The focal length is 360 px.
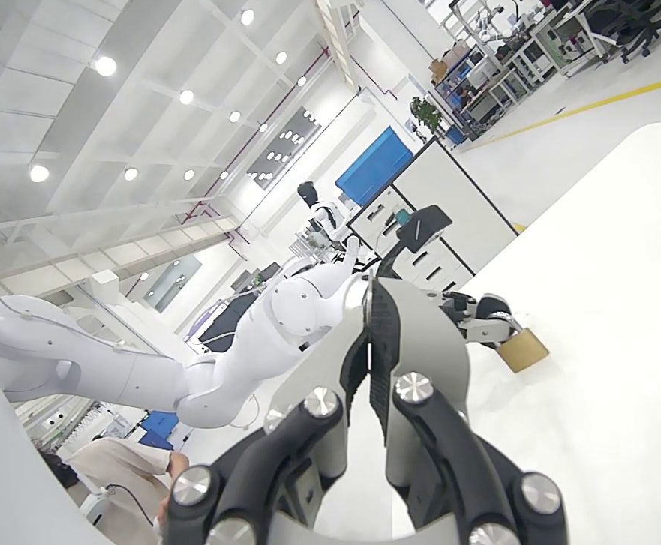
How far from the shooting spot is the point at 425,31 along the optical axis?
4.783m

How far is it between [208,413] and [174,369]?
91 mm

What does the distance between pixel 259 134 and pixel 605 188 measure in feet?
20.385

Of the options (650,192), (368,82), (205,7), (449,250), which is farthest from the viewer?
(368,82)

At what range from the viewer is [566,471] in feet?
0.801

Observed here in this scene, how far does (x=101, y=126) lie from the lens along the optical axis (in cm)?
380.4

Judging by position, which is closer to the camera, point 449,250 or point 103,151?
point 449,250

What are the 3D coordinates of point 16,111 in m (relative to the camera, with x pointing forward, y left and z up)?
(2.965, 2.557, 1.326)

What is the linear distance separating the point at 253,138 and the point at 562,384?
21.099ft

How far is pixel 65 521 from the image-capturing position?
350mm

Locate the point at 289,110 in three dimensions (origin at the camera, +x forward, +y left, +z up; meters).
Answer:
(6.051, 0.621, 2.651)

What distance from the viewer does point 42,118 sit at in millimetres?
3206

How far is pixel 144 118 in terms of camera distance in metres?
4.203

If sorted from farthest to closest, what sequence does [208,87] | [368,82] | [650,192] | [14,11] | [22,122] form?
[368,82], [208,87], [22,122], [14,11], [650,192]

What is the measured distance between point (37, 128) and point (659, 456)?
4.359 meters

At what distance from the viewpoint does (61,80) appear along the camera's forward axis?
10.139 ft

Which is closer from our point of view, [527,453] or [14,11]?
[527,453]

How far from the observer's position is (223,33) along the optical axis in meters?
4.210

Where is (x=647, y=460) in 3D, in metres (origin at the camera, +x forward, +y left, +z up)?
(0.203, -0.207, -0.121)

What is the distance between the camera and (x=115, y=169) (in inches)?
173.35

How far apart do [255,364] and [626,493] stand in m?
0.427

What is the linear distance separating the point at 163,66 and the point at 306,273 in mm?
4447

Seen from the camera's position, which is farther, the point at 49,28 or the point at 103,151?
the point at 103,151
